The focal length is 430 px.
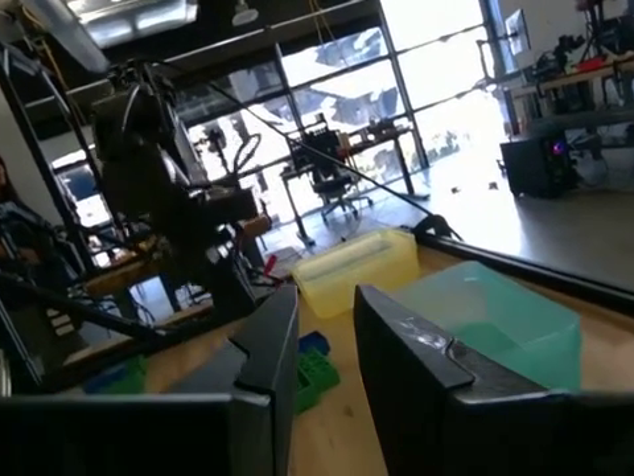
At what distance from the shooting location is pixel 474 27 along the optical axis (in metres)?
4.186

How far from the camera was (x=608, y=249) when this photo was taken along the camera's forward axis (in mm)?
2387

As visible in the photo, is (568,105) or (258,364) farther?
(568,105)

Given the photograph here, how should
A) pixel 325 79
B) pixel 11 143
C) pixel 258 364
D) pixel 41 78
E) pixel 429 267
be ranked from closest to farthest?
1. pixel 258 364
2. pixel 429 267
3. pixel 41 78
4. pixel 11 143
5. pixel 325 79

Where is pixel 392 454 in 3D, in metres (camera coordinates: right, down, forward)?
(0.014, 0.041, 0.082)

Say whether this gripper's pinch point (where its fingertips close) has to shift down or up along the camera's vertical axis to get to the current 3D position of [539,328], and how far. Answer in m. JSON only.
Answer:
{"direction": "down", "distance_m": 0.061}

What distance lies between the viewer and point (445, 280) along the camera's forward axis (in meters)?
0.492

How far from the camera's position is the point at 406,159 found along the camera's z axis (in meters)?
4.371

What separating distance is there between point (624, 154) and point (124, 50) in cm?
419.1

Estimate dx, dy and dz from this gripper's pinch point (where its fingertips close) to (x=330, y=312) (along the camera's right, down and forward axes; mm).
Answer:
(14, 90, 521)

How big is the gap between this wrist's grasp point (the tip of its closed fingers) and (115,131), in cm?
37.4

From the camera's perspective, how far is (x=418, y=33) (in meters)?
4.245

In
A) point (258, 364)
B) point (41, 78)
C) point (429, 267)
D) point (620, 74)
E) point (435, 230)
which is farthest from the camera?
point (620, 74)

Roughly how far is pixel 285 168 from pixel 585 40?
247.2cm

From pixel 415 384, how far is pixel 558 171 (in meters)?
3.823

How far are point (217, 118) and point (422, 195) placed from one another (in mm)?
2108

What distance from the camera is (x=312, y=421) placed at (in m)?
0.421

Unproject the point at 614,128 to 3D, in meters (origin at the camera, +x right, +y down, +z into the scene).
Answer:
(2.257, -0.827, 3.354)

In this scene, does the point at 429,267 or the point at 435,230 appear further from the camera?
the point at 435,230

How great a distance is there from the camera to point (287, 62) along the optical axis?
413.2 cm

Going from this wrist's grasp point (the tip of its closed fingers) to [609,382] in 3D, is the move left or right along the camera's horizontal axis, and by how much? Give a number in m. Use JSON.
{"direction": "right", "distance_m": 0.224}

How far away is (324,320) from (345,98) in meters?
3.947

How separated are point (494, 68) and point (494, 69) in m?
0.011

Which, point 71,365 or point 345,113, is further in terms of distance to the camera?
point 345,113

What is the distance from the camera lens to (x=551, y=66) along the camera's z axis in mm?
3450

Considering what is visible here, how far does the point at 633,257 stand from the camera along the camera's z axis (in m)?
2.232

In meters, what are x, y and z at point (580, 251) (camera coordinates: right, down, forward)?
(1.475, 0.078, 2.479)
